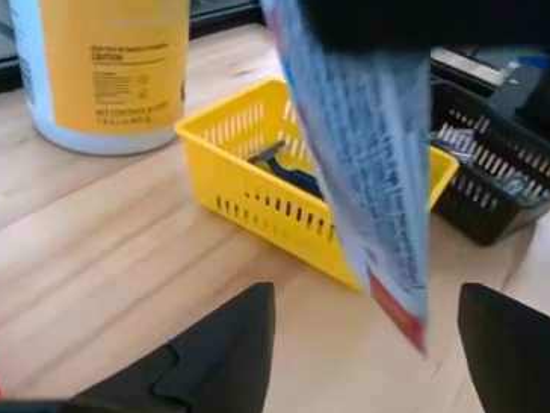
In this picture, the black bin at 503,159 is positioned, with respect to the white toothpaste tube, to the right.
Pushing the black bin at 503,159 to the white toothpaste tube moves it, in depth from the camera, closer
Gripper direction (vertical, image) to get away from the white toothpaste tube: down.
